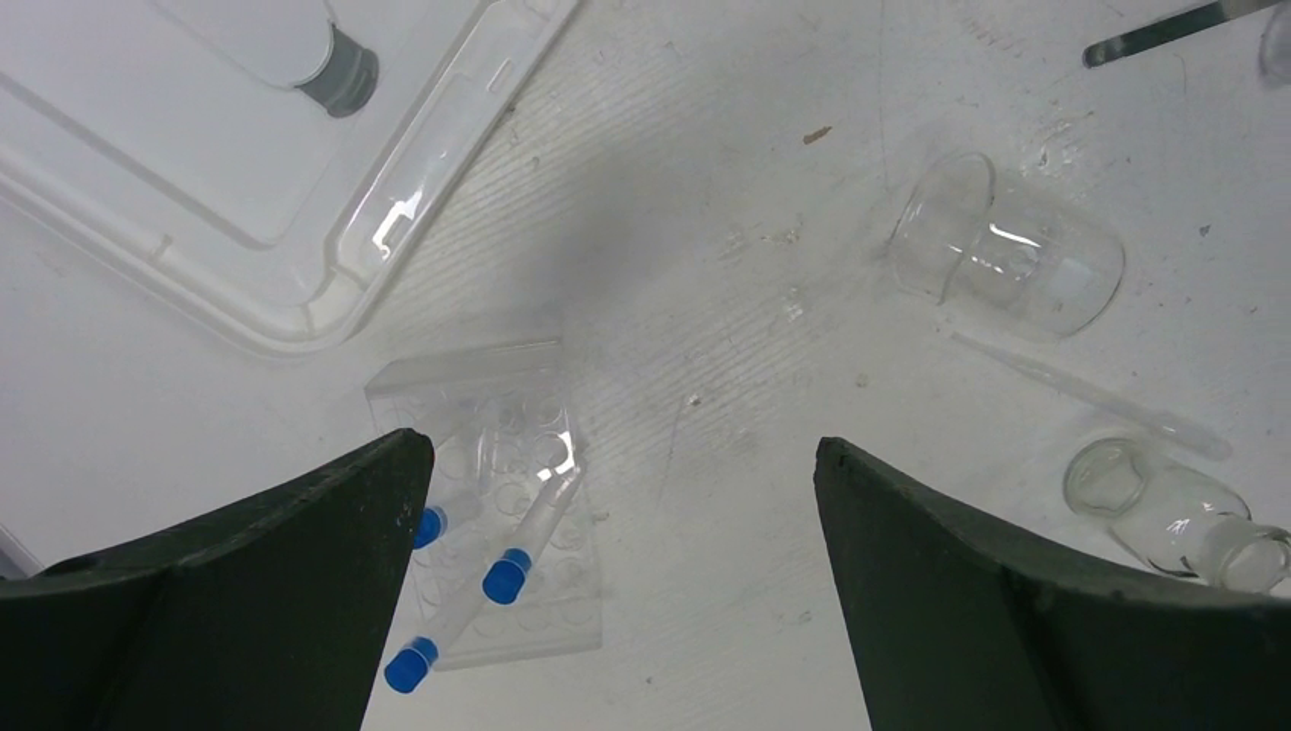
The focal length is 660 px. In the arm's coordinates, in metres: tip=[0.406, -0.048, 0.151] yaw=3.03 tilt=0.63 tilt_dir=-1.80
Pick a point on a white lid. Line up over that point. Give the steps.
White lid: at (248, 201)
Going straight down, the gripper lands at: (607, 327)
Offset right in the picture ≈ -0.141 m
Offset up in the picture ≈ 0.054 m
Picture right, in the arm's axes = (cos(yaw), sin(yaw)) = (cos(3.03), sin(3.03)) = (-0.994, 0.111)
Picture up, in the arm's axes = (-sin(yaw), cos(yaw)) = (-0.111, -0.994)
Move = offset right × picture right + offset up × picture up = -0.141 × (-0.994, 0.111) + 0.054 × (-0.111, -0.994) = (0.134, -0.069) m
Target = tip + move = (0.406, -0.048) + (0.134, -0.069) = (0.540, -0.117) m
Distance to move = √(0.134² + (-0.069)²) = 0.151 m
Already lined up (within 0.02 m)? 0.151 ≥ 0.02, so no
